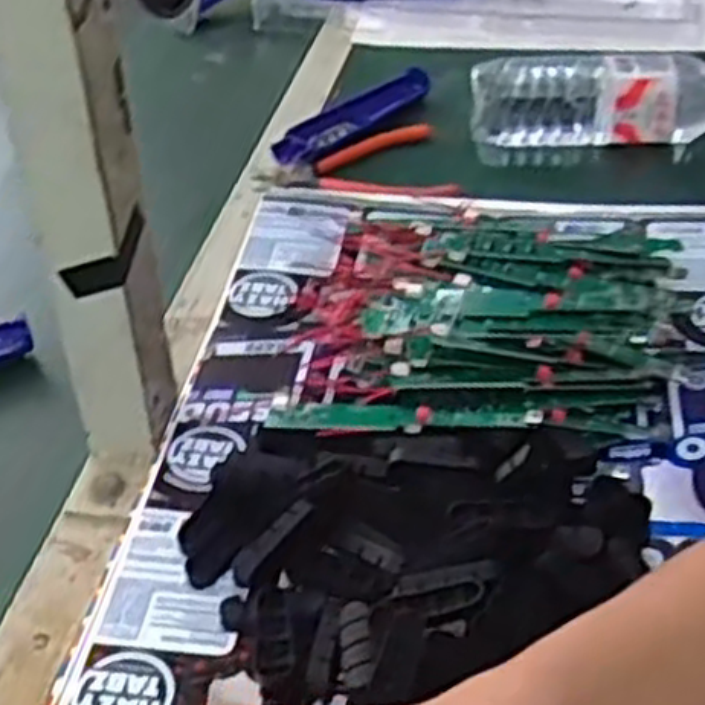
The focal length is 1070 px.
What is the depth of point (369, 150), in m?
0.810
